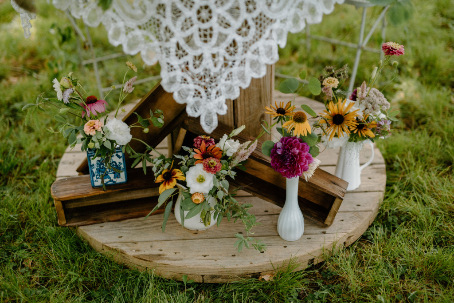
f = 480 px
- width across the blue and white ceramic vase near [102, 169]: 0.4 feet
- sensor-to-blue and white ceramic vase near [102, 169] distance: 4.4 feet
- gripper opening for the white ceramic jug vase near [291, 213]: 0.2 feet
